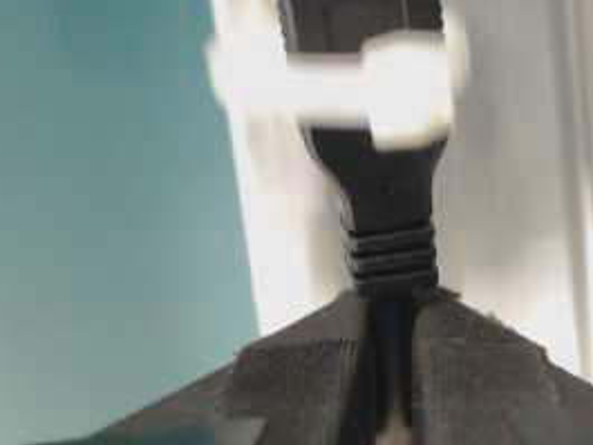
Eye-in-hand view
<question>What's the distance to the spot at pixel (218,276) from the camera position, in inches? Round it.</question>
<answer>8 inches</answer>
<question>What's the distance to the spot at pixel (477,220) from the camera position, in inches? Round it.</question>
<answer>8 inches</answer>
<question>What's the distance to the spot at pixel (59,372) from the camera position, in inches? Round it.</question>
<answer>9 inches</answer>
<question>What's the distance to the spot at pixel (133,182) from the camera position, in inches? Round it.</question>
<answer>8 inches</answer>
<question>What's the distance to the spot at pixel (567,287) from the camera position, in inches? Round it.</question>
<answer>8 inches</answer>
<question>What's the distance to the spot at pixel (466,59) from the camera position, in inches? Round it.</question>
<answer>8 inches</answer>
